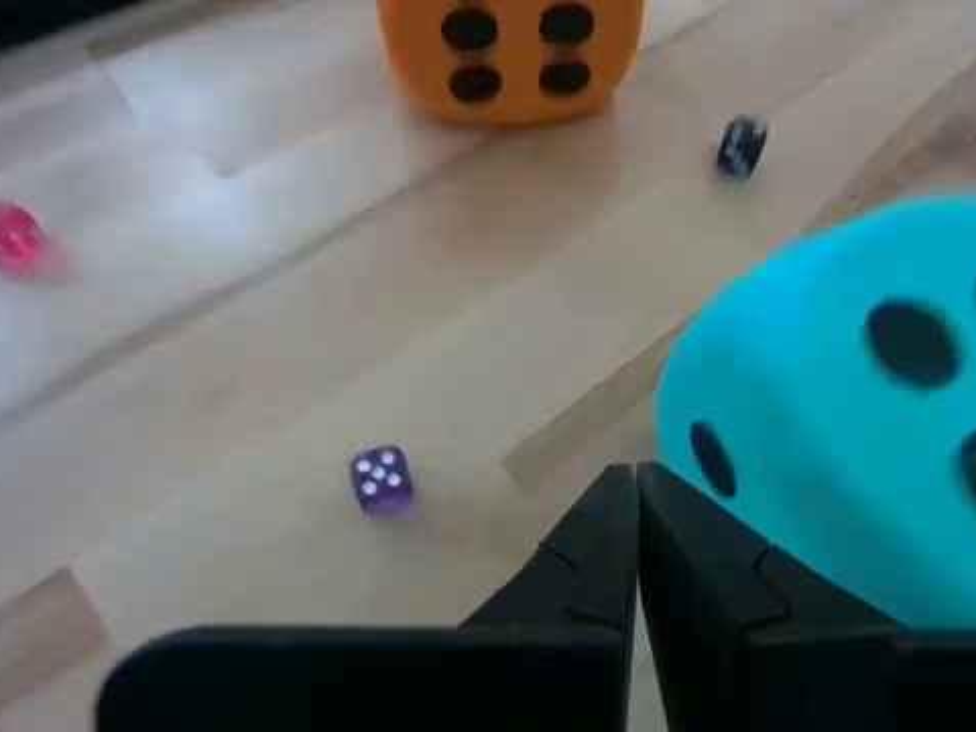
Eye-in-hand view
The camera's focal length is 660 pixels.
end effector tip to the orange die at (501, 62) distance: 15 centimetres
